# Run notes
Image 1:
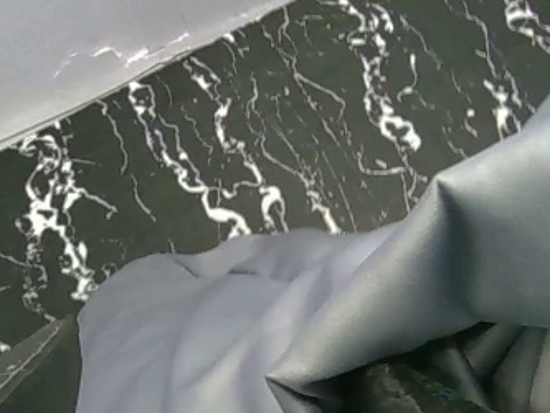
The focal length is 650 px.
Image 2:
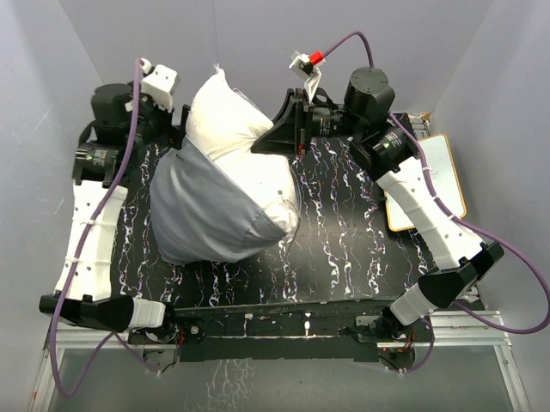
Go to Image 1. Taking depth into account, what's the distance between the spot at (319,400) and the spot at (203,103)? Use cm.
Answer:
Roughly 52.1 cm.
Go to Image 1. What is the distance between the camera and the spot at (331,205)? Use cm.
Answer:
Roughly 56.3 cm.
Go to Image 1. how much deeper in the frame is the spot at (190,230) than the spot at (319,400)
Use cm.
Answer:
Roughly 44.5 cm.
